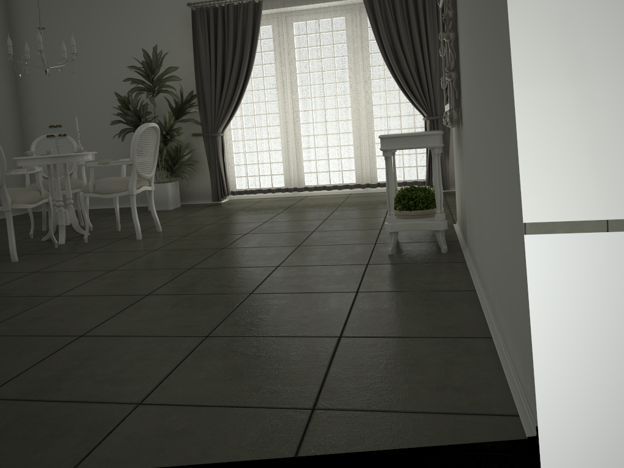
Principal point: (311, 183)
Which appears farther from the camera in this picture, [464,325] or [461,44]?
[461,44]

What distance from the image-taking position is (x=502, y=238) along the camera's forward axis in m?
1.89

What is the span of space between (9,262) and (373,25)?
15.3 ft

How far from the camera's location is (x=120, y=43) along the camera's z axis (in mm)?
7485

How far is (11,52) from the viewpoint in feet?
16.0

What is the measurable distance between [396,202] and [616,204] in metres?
1.85

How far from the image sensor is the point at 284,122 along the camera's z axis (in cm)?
706

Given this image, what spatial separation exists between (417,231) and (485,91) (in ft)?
7.61

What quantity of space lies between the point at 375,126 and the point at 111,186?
3.41 meters

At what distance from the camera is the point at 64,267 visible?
13.0 ft

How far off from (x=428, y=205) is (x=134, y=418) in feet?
8.25

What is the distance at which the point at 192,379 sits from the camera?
192cm

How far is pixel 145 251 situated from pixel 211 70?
332cm

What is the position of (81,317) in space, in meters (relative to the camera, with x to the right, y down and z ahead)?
(-1.18, 0.68, 2.75)

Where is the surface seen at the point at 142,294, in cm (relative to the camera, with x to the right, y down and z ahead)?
(-97, 64, 308)

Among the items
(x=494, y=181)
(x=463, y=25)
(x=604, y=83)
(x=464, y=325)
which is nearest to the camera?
(x=494, y=181)

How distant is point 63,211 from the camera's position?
510cm

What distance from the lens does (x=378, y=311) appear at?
2501 mm

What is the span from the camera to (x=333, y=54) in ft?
22.4

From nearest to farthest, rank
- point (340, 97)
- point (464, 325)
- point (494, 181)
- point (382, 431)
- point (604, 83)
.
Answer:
point (382, 431)
point (494, 181)
point (464, 325)
point (604, 83)
point (340, 97)

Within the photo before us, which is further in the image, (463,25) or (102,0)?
(102,0)

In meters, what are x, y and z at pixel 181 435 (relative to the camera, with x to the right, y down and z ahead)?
(-0.38, 0.73, 1.56)

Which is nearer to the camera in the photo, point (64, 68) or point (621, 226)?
point (621, 226)
